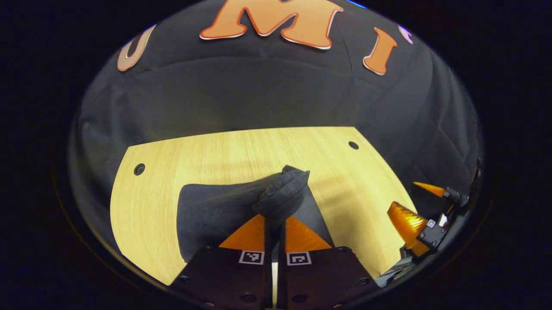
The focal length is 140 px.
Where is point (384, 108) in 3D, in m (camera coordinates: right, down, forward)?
(0.562, -0.297, 0.503)

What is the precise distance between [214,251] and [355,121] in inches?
29.39

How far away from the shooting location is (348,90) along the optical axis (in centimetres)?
44.4

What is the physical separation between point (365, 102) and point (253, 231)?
2.242ft

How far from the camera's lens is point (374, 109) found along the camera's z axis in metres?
0.515

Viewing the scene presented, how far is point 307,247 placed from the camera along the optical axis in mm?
79

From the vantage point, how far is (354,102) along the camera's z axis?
49.3 centimetres

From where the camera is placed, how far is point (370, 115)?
0.553 m

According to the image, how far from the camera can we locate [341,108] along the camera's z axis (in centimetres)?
52.8

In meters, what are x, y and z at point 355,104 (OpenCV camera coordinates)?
(0.358, -0.277, 0.505)

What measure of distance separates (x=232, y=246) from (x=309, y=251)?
5.5 cm

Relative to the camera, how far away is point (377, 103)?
48.3cm

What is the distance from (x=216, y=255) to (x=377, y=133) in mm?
946

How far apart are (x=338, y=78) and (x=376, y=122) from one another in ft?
1.288

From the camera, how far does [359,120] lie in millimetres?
583

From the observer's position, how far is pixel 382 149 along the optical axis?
0.784m

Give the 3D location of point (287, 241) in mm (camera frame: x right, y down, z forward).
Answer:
(9, 74, 90)
